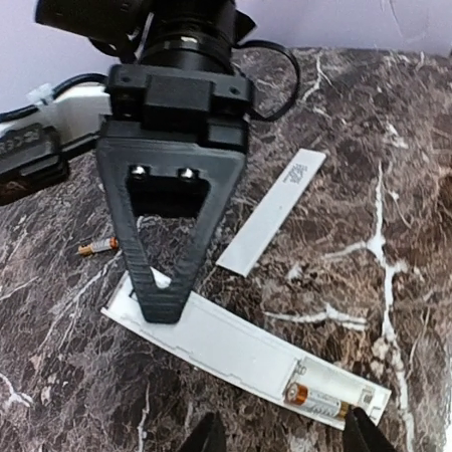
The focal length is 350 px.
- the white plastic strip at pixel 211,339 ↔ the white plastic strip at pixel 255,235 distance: 0.14 m
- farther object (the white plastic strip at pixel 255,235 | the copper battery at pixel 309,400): the white plastic strip
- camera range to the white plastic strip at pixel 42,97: 0.13 m
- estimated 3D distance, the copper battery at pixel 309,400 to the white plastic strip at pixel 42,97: 0.19 m
